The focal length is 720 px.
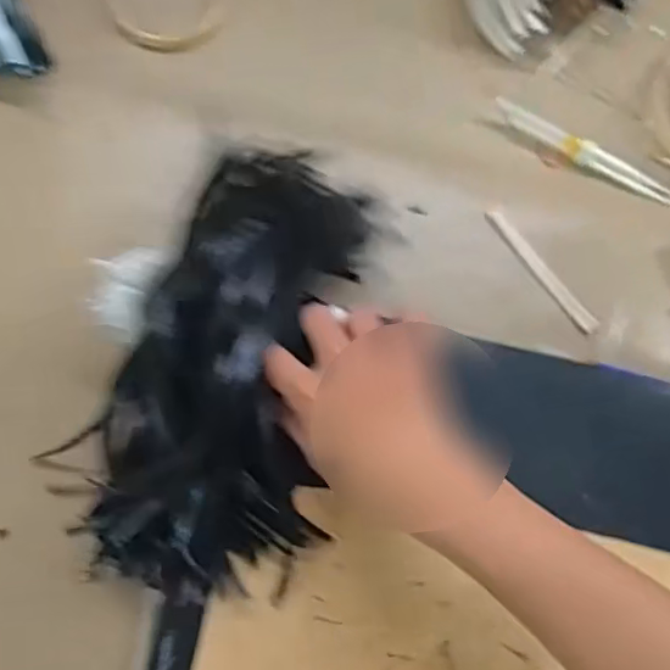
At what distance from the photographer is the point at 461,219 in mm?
486

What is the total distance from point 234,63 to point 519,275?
24.1 cm

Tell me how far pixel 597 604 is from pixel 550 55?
0.40 metres

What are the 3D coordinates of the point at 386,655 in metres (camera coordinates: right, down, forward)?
(0.029, 0.184, 0.400)

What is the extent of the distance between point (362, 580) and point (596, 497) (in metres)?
0.15

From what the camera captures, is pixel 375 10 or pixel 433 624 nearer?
pixel 433 624

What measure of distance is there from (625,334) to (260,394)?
251 mm

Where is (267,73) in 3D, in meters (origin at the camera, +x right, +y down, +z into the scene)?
(-0.048, -0.178, 0.512)

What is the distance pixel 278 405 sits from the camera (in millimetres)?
385

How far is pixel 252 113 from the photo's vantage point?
510 millimetres

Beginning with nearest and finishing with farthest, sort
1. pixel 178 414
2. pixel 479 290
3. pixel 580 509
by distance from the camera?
pixel 178 414 < pixel 580 509 < pixel 479 290

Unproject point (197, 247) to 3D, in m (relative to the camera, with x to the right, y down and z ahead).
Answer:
(-0.082, -0.050, 0.429)

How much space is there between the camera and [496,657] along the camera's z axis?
1.327ft

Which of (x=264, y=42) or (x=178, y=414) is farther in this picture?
(x=264, y=42)

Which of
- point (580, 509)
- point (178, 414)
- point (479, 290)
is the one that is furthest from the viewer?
point (479, 290)

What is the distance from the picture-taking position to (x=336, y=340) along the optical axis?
388 mm

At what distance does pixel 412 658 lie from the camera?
40.0 cm

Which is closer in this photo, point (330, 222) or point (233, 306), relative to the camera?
point (233, 306)

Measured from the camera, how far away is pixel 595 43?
53.8 centimetres

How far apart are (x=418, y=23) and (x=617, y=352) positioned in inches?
10.51

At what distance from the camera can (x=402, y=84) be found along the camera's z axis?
0.53 m

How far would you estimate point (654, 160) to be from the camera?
52.8 centimetres

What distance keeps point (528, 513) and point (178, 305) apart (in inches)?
8.63
